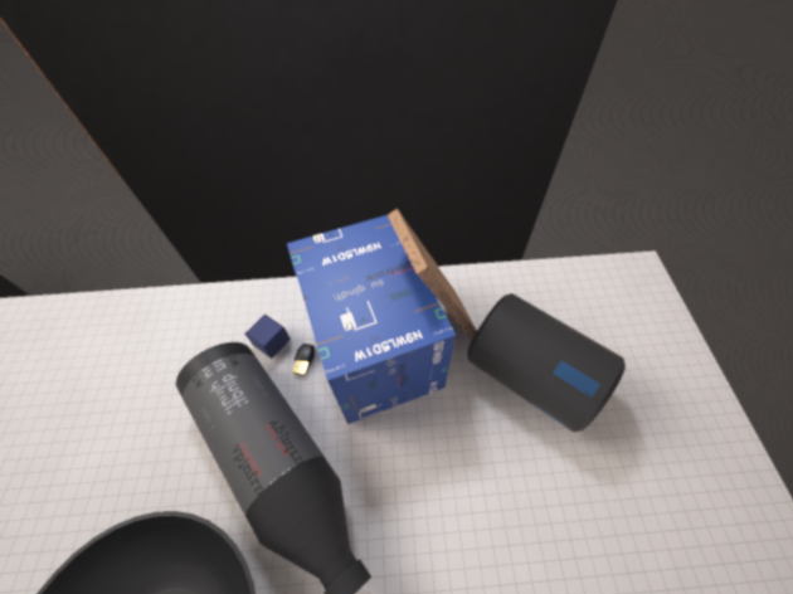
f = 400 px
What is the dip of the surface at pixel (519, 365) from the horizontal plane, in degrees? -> 52
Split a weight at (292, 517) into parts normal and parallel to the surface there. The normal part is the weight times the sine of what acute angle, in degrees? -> 63
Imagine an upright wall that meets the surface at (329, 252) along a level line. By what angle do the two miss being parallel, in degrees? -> 90
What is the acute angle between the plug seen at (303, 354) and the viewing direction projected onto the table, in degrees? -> 14
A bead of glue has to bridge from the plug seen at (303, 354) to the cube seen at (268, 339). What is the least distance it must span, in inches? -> 0.6
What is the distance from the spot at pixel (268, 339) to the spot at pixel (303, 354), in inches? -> 1.4
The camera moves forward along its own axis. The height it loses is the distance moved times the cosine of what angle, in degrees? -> 34
